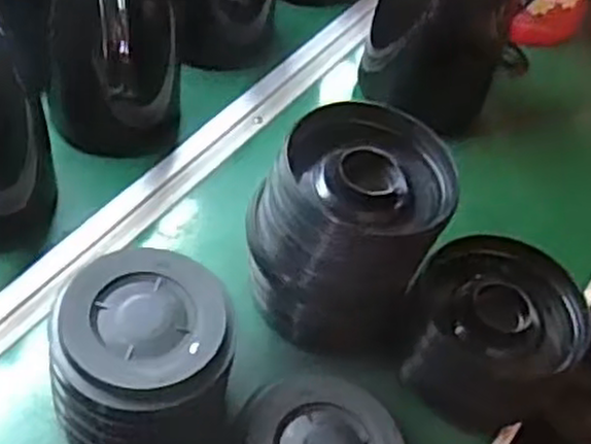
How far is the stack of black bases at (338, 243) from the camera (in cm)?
58.3
